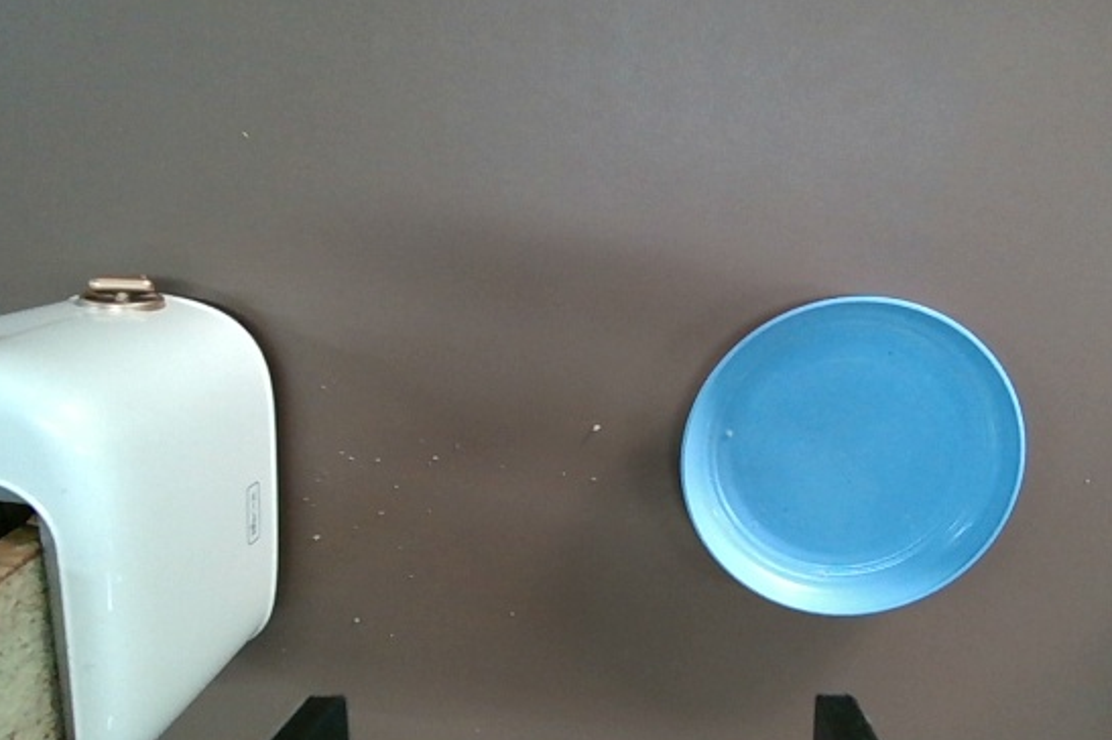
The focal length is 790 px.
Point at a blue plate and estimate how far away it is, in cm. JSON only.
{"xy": [856, 434], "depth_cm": 47.3}
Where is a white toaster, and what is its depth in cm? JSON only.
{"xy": [125, 395], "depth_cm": 35.1}
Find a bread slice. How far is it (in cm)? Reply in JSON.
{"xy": [21, 714], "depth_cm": 34.3}
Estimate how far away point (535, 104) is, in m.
0.429
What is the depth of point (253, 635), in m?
0.507
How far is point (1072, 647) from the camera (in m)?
0.518
